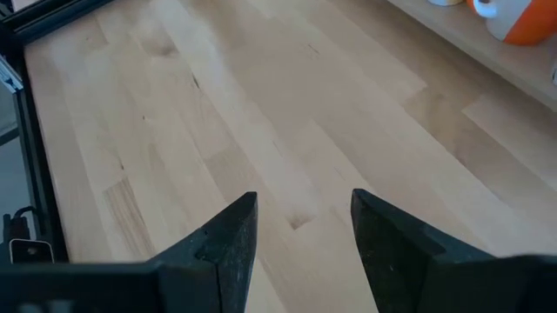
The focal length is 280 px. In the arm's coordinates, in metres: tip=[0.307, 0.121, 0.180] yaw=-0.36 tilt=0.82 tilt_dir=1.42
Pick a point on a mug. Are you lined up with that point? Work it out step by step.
Mug: pixel (520, 18)
Where the gripper would land, going straight down: (331, 255)
Error right in the image ≈ 0.197 m
Error up in the image ≈ 0.204 m
Image right, in the arm's axes = (cos(yaw), sin(yaw)) = (cos(-0.36), sin(-0.36)) = (0.936, -0.352)
Image up, in the arm's axes = (-sin(yaw), cos(yaw)) = (0.352, 0.936)
Move = error right × image right + error up × image up = 0.197 × (0.936, -0.352) + 0.204 × (0.352, 0.936) = (0.256, 0.122) m
Target = tip + move = (0.307, 0.121) + (0.256, 0.122) = (0.563, 0.243) m
Distance to move = √(0.256² + 0.122²) = 0.284 m
Lined up (within 0.02 m)? 0.284 ≥ 0.02, so no
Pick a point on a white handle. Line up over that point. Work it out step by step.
White handle: pixel (486, 12)
Where the gripper would land, going straight down: (331, 255)
Error right in the image ≈ 0.173 m
Error up in the image ≈ 0.223 m
Image right, in the arm's axes = (cos(yaw), sin(yaw)) = (cos(-0.36), sin(-0.36)) = (0.936, -0.352)
Image up, in the arm's axes = (-sin(yaw), cos(yaw)) = (0.352, 0.936)
Move = error right × image right + error up × image up = 0.173 × (0.936, -0.352) + 0.223 × (0.352, 0.936) = (0.240, 0.148) m
Target = tip + move = (0.307, 0.121) + (0.240, 0.148) = (0.547, 0.269) m
Distance to move = √(0.240² + 0.148²) = 0.282 m
Lined up before the move (within 0.02 m)? 0.282 ≥ 0.02, so no
